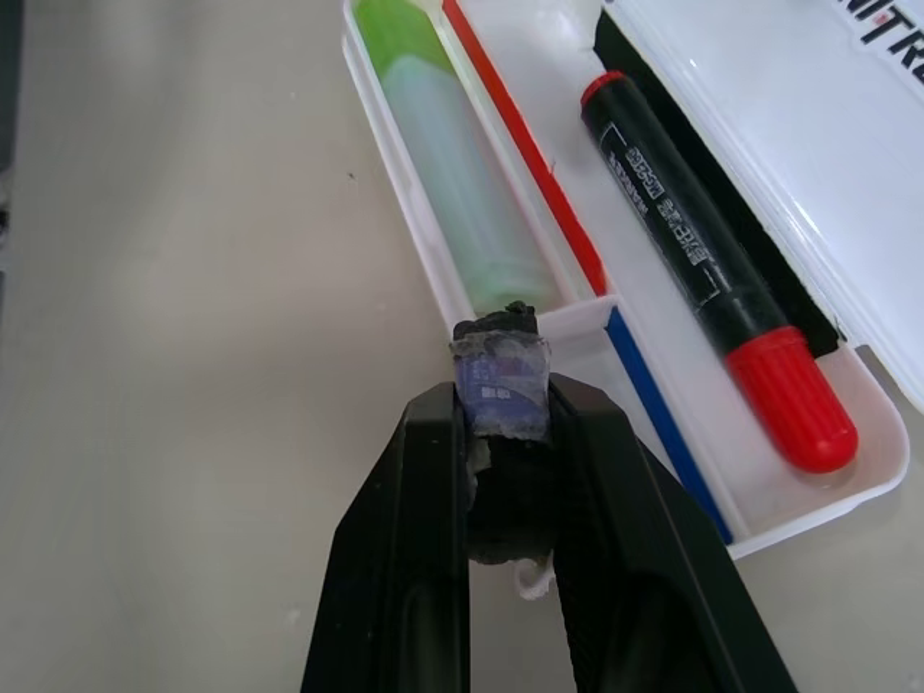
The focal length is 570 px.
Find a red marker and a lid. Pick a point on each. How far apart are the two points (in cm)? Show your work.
Red marker: pixel (693, 262), depth ≈ 14.3 cm
Lid: pixel (882, 29), depth ≈ 13.3 cm
Difference in the image plane ≈ 6.7 cm
Depth difference = 14.3 - 13.3 = 1.0 cm
Distance = sqrt(difference in the image plane^2 + depth difference^2) = sqrt(6.7^2 + 1.0^2) = 6.8 cm
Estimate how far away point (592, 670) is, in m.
0.067
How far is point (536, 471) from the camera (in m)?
0.079
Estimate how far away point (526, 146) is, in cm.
16.4
